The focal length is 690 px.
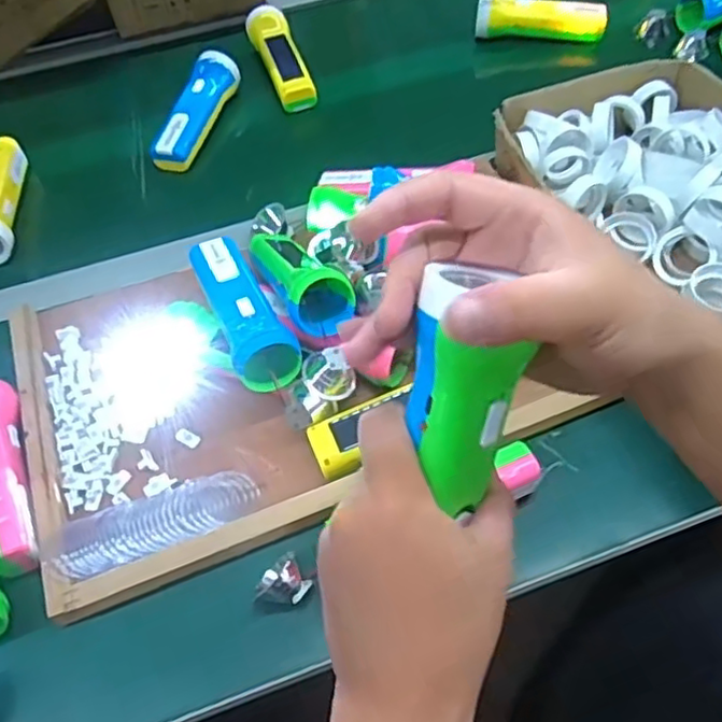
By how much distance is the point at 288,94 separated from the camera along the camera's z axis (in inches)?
32.23

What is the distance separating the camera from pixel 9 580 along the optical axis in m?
0.495

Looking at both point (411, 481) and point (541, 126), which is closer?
point (411, 481)

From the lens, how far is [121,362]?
611 mm

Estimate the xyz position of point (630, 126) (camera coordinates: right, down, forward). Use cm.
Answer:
(27.8, -24.2, 70.3)

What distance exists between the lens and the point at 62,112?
107.4 cm

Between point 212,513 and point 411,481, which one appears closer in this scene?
point 411,481

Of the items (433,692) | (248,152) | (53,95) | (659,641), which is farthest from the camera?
(53,95)

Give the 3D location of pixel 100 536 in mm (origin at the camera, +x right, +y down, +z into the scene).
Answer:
(-190, 128, 509)

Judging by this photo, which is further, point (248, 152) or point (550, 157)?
point (248, 152)

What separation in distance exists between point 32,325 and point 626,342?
1.789 ft

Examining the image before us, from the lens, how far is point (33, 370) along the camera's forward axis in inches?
23.68

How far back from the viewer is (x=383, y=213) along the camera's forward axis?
26.5 centimetres

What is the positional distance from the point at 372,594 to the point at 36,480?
369 mm

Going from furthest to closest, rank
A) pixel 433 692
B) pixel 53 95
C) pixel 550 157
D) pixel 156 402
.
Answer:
pixel 53 95, pixel 550 157, pixel 156 402, pixel 433 692

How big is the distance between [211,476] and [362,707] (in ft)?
0.991

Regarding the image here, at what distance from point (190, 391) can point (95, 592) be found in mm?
176

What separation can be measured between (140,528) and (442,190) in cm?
36.5

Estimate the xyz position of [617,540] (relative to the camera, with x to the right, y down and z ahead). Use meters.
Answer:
(0.191, 0.134, 0.506)

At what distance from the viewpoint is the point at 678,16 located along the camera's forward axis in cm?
85.4

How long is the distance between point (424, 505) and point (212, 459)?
12.10 inches

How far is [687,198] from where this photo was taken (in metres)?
0.609

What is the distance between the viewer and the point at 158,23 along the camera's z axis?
0.935 metres
